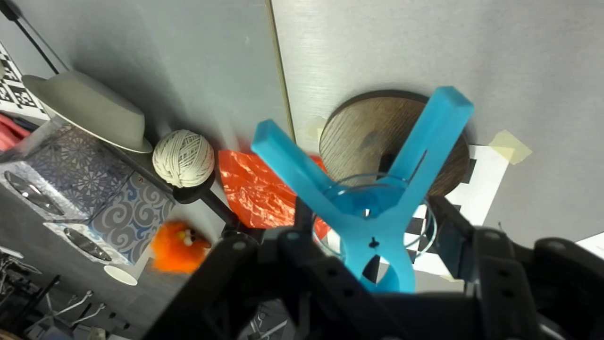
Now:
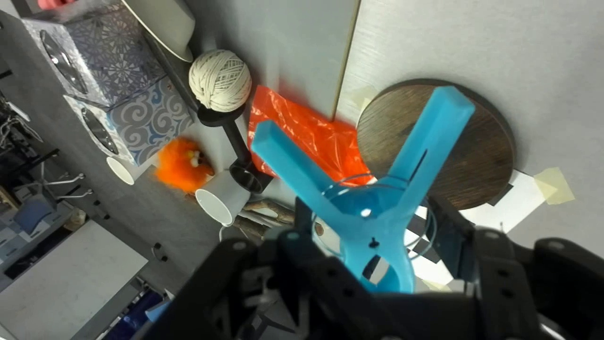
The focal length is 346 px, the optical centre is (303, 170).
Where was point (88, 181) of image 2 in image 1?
[98, 295]
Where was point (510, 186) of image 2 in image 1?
[474, 160]
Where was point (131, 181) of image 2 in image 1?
[134, 281]
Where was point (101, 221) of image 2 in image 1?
[122, 332]
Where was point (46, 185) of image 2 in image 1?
[57, 315]
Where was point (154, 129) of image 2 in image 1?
[138, 224]
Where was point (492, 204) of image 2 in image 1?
[466, 182]
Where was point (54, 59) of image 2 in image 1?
[25, 193]
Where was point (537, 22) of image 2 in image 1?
[430, 18]
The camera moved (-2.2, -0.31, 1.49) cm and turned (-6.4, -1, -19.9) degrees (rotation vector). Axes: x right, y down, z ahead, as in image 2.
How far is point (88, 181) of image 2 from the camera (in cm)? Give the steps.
Same point in image 1: (98, 295)
Lens distortion: small
Corrected for the turn = (98, 295) rotated by (6.4, 1, 19.9) degrees = (88, 180)
Shift in y = 180 - 181 = -1 px, too small to triangulate
Estimated depth ≈ 480.4 cm
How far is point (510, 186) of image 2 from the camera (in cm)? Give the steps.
Same point in image 1: (474, 160)
Lens distortion: small
Corrected for the turn = (474, 160) rotated by (6.4, 1, 19.9) degrees = (481, 182)
Shift in x = 481 - 510 = -29 px
Pixels from centre = 481 - 303 = 178 px
Depth = (focal length · move right - pixels from centre · move ahead) / shift = (346 · (-2.2) - 178 · 1.49) / (-29) = (-761.2 - 265.22) / (-29) = -1026.42 / (-29) = 35.4 cm
